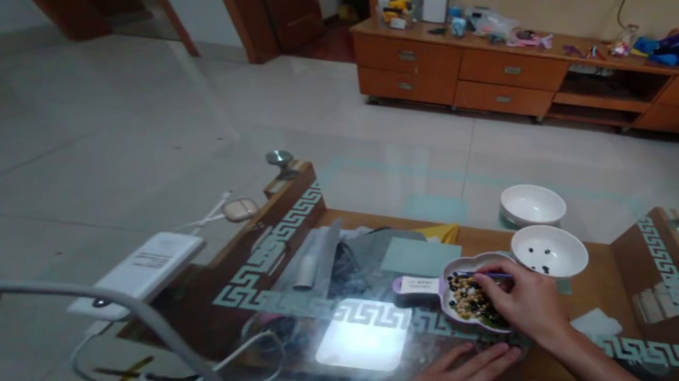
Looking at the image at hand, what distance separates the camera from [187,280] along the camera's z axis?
63.4 centimetres

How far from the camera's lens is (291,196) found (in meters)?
0.823

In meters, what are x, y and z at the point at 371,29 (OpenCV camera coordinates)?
(0.161, -1.033, 1.571)

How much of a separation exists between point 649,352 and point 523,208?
13.20 inches

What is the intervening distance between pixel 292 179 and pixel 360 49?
1.238 metres

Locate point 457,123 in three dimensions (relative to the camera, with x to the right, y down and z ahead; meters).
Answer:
(0.704, -0.552, 1.817)

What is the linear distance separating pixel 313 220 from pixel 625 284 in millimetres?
945

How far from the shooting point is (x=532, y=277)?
313 millimetres

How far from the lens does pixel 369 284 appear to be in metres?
0.742

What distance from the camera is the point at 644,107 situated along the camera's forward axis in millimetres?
1289

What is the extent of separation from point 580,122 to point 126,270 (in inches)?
76.66

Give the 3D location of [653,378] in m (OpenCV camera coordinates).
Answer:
(0.513, 0.432, 0.375)

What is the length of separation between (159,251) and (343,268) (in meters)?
0.345

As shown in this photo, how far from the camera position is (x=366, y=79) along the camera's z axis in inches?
69.01

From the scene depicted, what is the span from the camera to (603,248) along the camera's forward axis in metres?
0.761

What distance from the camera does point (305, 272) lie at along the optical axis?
2.824 ft

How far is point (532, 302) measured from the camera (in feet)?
0.996

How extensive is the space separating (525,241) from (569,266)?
0.275 feet
